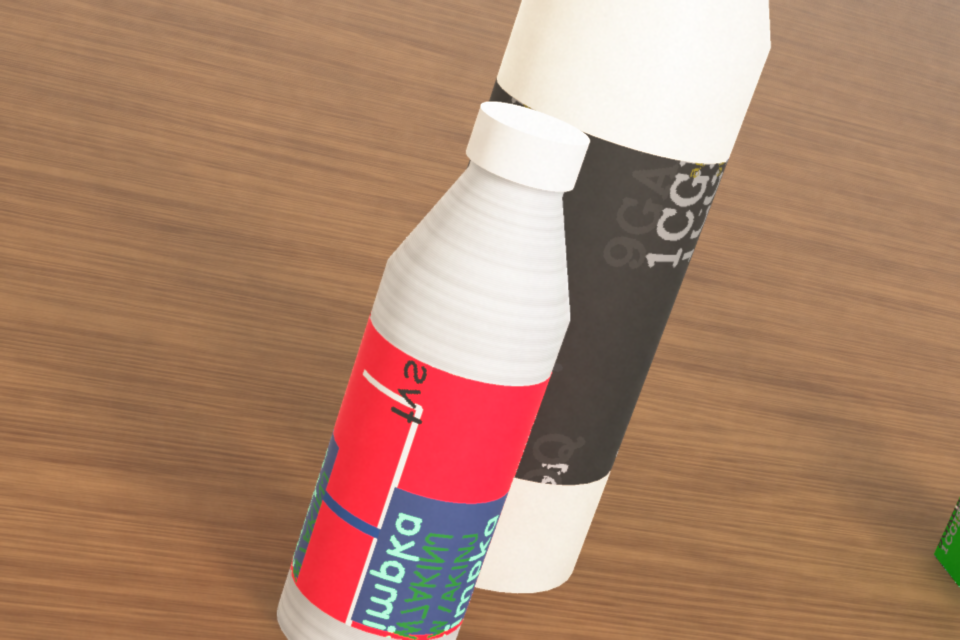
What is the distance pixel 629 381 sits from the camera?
21.61 inches

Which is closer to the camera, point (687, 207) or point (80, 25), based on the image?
point (687, 207)

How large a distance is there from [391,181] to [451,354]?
0.520m

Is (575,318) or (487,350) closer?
(487,350)

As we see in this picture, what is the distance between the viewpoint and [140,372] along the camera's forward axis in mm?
629

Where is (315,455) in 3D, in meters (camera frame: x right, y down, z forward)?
(-0.057, 0.047, 0.611)

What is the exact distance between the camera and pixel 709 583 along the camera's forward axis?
2.019 feet

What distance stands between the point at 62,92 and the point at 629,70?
19.65 inches

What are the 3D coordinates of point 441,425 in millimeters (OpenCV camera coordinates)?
(-10, 28, 460)

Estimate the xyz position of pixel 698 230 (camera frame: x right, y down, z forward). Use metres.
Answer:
(0.067, -0.028, 0.541)

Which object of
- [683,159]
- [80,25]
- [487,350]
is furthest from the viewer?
[80,25]

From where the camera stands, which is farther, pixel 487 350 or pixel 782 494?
pixel 782 494

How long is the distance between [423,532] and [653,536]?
185mm

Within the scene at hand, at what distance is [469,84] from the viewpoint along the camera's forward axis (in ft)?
4.162

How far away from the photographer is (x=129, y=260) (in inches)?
28.68

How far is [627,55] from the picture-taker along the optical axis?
50.1cm

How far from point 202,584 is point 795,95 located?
1.288m

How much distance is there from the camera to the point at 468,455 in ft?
1.525

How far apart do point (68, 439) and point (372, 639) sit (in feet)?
0.461

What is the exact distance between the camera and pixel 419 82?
1222mm

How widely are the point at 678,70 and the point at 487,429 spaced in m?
0.121

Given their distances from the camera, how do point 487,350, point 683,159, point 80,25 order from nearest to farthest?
point 487,350 → point 683,159 → point 80,25

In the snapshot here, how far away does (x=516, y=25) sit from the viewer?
531mm
